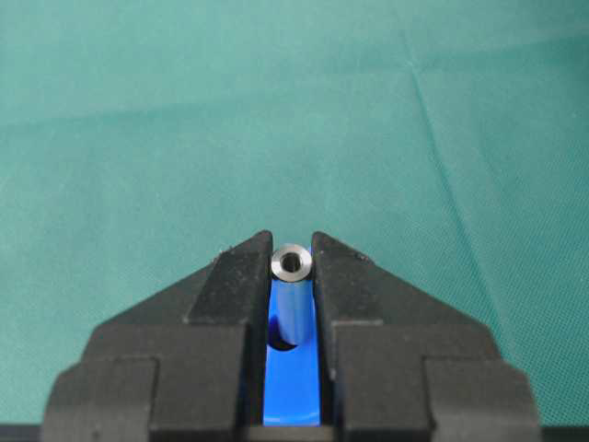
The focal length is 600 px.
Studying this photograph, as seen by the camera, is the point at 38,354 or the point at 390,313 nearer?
the point at 390,313

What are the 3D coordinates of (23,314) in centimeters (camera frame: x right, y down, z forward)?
(-11.5, 3.6, 25.8)

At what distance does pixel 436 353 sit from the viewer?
8.7 centimetres

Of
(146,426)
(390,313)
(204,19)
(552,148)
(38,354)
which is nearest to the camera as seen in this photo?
(146,426)

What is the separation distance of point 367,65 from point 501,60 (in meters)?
0.07

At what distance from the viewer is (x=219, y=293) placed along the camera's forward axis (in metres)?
0.11

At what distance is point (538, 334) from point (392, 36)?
0.17 metres

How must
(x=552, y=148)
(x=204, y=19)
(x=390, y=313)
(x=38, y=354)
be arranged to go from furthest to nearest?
(x=204, y=19)
(x=552, y=148)
(x=38, y=354)
(x=390, y=313)

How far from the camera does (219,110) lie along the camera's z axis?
0.992 ft

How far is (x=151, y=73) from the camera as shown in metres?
0.32

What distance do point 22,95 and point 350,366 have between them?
284 millimetres

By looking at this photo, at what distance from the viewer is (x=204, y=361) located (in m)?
0.09

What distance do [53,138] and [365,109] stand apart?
0.16 meters

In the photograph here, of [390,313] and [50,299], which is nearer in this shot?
[390,313]

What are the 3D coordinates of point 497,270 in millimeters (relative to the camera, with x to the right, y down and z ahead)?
(89, 17, 258)

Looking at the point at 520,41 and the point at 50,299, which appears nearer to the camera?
the point at 50,299

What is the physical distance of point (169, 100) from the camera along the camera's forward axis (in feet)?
1.01

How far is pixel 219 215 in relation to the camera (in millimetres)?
276

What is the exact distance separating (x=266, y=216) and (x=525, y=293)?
0.384 feet

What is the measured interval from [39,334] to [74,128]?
10.7 cm

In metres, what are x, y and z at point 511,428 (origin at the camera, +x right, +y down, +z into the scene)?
(0.029, 0.026, 0.079)

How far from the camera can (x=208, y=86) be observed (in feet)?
1.02

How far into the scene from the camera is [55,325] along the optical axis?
0.836 ft
